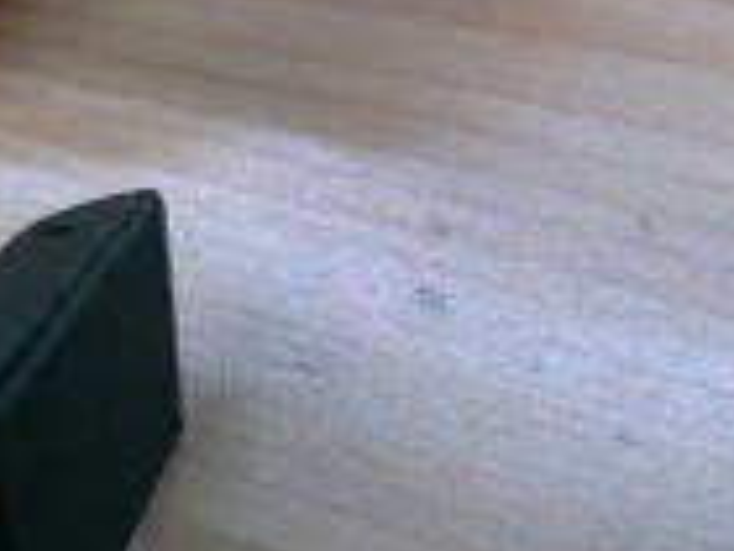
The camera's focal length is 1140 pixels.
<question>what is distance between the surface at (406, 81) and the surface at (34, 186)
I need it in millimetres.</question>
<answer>40</answer>
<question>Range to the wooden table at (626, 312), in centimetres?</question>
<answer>11</answer>
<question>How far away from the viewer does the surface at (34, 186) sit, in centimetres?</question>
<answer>12</answer>
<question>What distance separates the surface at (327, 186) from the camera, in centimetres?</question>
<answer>12</answer>
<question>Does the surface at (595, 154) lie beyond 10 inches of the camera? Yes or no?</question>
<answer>No</answer>
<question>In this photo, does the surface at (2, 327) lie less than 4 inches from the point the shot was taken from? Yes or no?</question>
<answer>Yes</answer>
